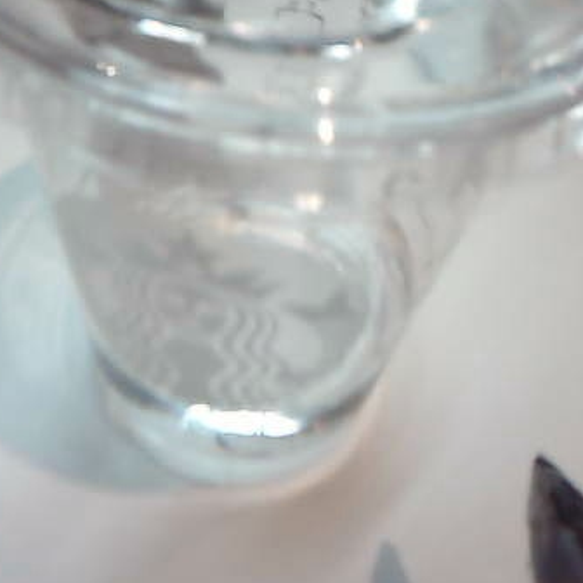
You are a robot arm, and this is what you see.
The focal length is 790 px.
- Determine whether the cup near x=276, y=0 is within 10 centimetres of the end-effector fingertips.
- no
